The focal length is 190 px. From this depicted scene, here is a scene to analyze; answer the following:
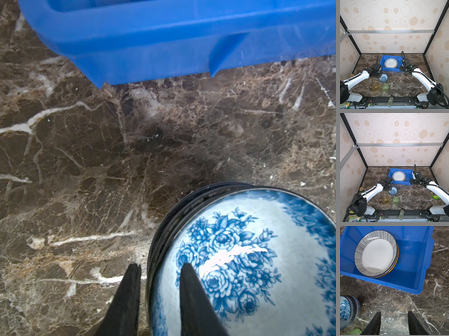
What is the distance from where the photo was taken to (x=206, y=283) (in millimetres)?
149

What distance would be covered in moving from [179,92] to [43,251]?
195 mm

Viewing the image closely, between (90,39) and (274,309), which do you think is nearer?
(90,39)

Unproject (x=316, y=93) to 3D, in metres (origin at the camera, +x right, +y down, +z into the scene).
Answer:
(0.146, -0.069, 0.193)

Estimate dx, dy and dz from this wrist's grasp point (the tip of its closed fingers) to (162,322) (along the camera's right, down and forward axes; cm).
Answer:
(0.2, 3.1, 1.4)

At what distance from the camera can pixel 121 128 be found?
0.177 meters

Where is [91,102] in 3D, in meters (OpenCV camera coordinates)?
(-0.071, -0.057, 0.172)

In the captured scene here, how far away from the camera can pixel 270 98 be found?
0.618 ft

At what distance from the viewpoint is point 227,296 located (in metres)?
0.148

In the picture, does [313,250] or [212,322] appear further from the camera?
[313,250]

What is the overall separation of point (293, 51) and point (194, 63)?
88 millimetres

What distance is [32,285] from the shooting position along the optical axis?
179 millimetres

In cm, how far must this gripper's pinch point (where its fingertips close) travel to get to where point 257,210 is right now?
7.8

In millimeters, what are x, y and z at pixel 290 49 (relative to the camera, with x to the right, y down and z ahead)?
(100, -92, 159)

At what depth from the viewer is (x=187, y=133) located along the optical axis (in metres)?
0.183

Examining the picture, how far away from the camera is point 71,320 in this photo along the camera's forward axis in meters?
0.185

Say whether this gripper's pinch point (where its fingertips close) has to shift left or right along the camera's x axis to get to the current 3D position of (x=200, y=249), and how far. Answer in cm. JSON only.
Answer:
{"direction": "right", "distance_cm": 3.0}

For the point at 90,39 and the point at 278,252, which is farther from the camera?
the point at 278,252

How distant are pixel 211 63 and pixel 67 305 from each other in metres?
0.250

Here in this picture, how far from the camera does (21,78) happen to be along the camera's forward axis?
0.541ft

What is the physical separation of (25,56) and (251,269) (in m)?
0.255

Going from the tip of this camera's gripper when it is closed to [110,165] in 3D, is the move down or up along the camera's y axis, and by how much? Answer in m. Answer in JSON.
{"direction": "up", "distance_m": 0.053}

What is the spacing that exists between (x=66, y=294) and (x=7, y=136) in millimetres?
153

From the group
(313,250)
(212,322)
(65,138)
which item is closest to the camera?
(212,322)

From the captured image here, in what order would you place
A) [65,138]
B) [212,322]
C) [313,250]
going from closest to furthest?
1. [212,322]
2. [313,250]
3. [65,138]

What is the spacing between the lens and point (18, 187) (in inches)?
6.74

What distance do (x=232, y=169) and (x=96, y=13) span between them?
15.9 centimetres
